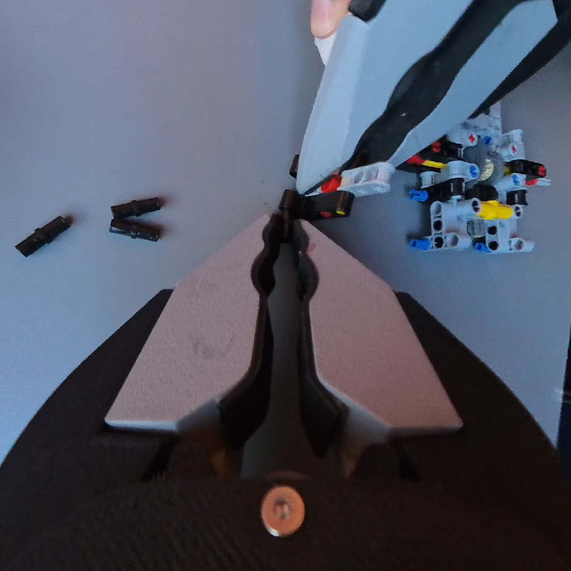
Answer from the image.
Point (269,227) closer than point (245,561)? Return a boolean. false
Depth of point (398,184) from the viewer, in centimetres? Tell me briefly. Approximately 17.9 cm.
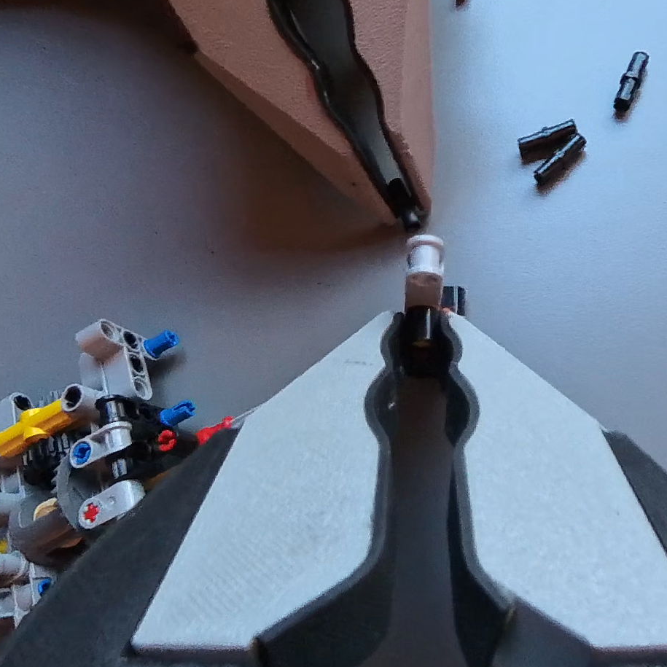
Point (52,522) closer than point (503,25)? Return a boolean. true
Depth of point (133,337) from the viewer, in centimetres? Tell me briefly. Approximately 18.4 cm.
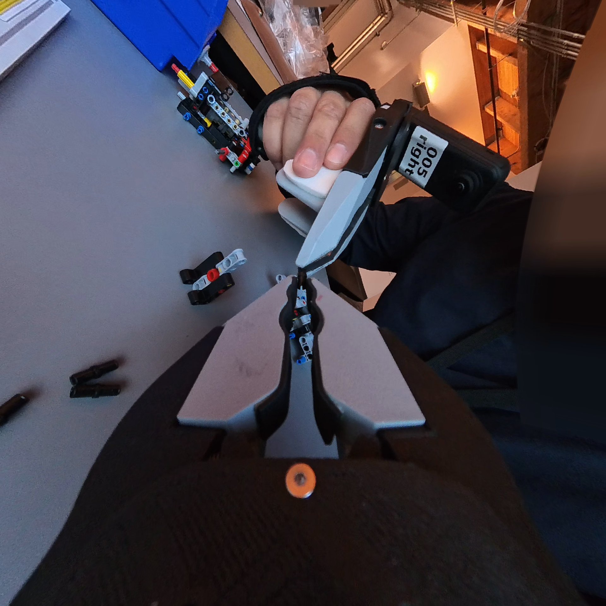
Point (136,331) closer than point (227,490)? Return a boolean. false
Depth of point (144,431) from the viewer, in centimetres? Tell me briefly. Approximately 6.2 cm.
